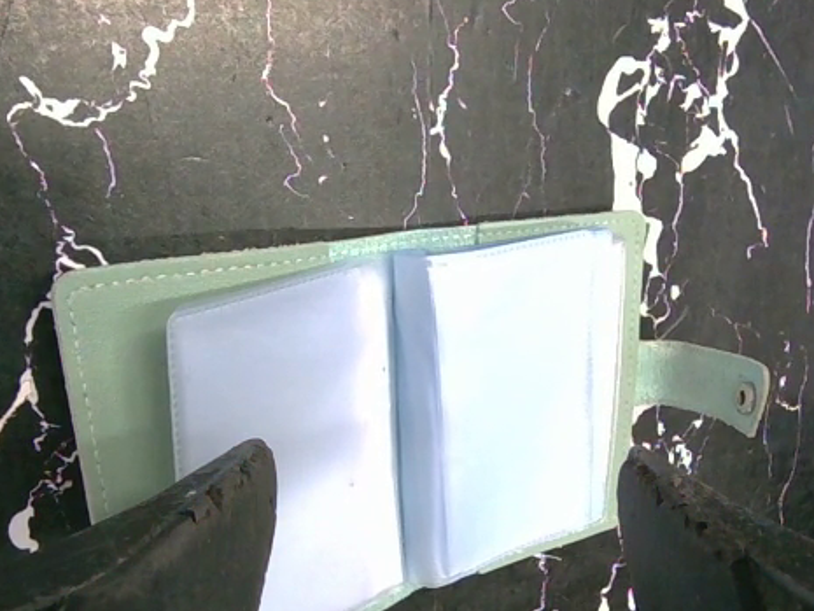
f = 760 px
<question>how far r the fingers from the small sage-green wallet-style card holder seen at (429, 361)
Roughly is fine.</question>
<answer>5 centimeters</answer>
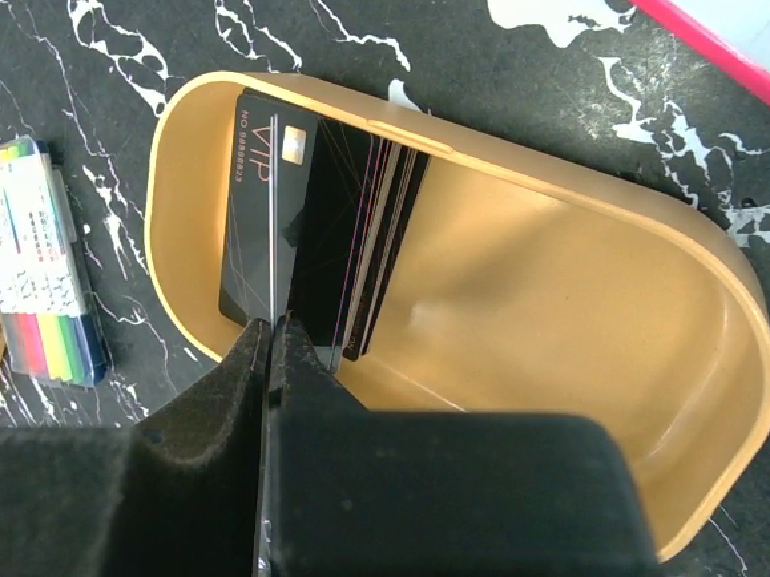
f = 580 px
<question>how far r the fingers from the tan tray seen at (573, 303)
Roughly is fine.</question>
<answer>9 centimeters</answer>
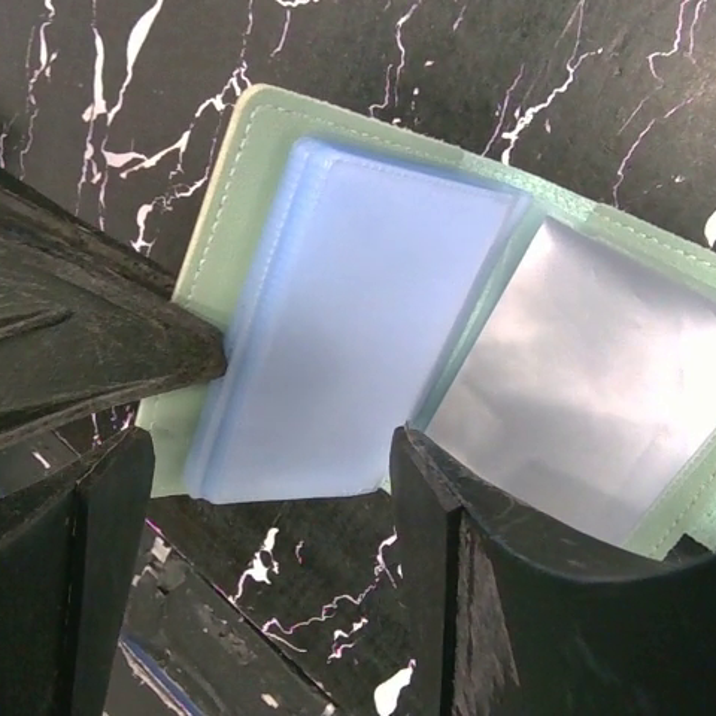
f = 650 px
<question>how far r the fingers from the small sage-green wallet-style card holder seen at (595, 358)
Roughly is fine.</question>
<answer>8 centimeters</answer>
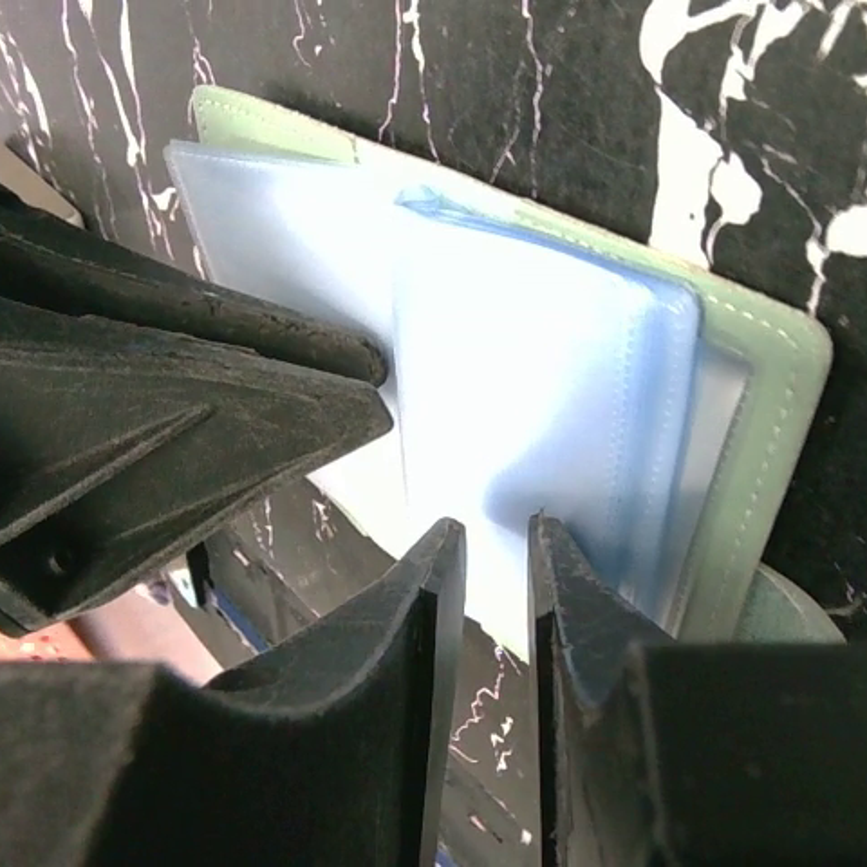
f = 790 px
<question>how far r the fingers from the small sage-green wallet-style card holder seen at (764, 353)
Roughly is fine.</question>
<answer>6 centimeters</answer>
